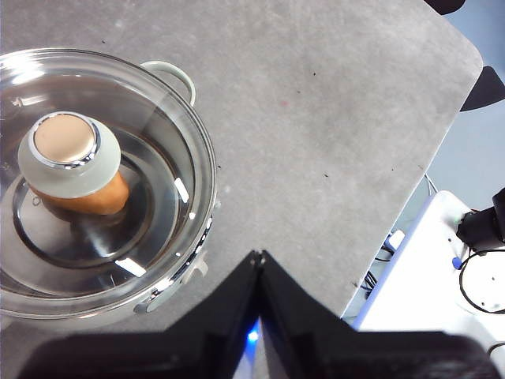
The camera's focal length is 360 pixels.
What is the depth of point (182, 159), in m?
0.379
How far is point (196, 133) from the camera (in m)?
0.360
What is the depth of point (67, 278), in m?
0.347
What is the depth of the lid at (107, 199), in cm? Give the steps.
True size ≈ 23.2 cm
Opposite edges: (107, 56), (107, 308)
Size in the image = 308 - 56 = 252 px
Distance from the camera = focal length * true size / size in the image = 360 * 23.2 / 252 = 33.1 cm
